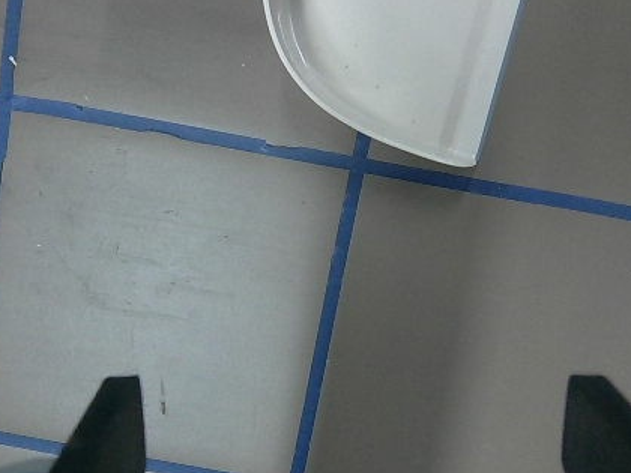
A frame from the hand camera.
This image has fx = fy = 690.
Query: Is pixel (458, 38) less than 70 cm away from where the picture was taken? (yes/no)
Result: Yes
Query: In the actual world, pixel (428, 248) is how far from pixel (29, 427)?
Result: 30.4 cm
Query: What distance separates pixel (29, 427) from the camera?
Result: 48.1 cm
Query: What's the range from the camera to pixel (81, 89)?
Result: 46.9 cm
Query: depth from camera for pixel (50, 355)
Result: 47.8 cm
